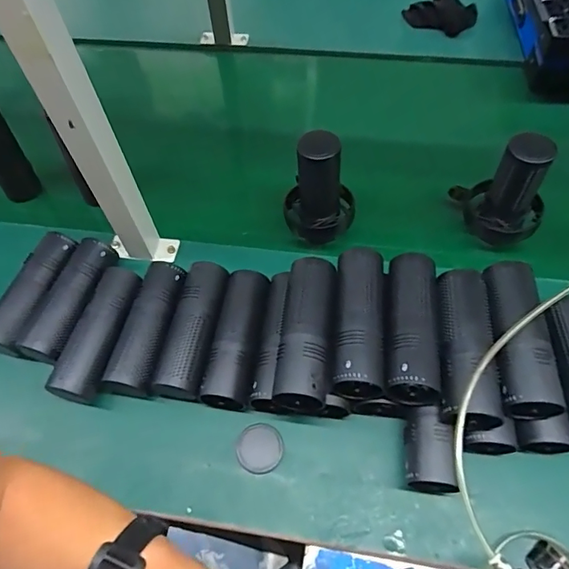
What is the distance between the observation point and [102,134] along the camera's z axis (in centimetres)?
48.4

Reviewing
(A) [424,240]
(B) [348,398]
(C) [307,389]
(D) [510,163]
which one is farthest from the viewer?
(A) [424,240]

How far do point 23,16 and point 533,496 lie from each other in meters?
0.660

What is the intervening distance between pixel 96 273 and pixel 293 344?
0.972 feet

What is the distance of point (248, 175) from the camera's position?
2.509ft

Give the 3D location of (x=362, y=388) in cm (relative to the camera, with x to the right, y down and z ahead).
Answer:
(8.1, 10.8, 48.0)

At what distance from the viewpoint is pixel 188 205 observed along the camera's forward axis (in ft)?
2.502

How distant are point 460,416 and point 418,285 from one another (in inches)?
5.68

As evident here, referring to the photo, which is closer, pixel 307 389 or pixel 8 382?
pixel 307 389

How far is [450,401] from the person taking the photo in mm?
450

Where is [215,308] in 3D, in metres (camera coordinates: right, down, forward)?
(-0.084, 0.029, 0.554)

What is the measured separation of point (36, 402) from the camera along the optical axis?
0.574 meters

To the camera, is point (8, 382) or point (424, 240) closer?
point (8, 382)

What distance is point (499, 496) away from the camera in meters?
0.487

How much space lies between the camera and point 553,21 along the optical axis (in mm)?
894

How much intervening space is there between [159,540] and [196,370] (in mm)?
198

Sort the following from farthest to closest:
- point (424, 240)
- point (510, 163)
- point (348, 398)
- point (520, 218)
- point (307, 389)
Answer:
point (424, 240), point (520, 218), point (510, 163), point (348, 398), point (307, 389)

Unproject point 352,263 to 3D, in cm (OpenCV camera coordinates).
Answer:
(7.9, -2.5, 53.3)

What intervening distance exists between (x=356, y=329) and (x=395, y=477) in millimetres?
169

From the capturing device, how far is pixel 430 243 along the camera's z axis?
718mm

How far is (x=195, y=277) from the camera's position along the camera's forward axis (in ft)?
1.883

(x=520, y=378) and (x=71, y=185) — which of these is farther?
(x=71, y=185)

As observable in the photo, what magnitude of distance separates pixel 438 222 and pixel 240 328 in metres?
0.376
